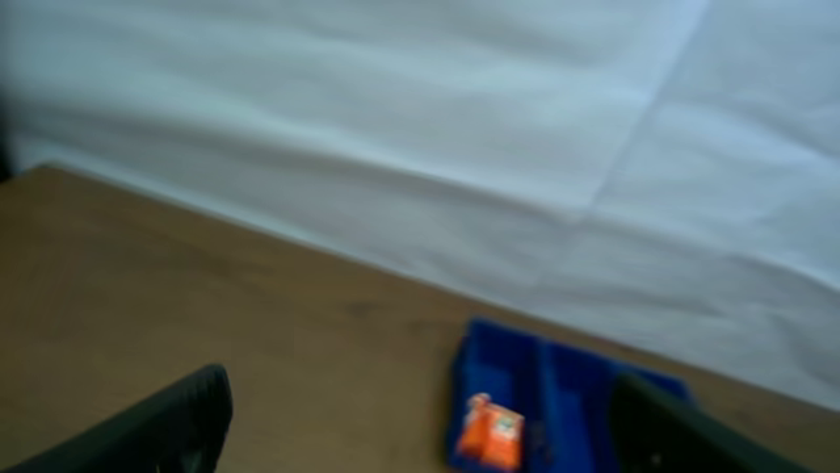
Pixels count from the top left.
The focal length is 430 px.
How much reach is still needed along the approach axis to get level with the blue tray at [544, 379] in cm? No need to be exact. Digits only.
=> 30
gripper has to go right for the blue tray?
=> Yes
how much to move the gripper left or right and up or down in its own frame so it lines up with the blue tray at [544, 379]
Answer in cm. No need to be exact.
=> right by 13 and down by 29
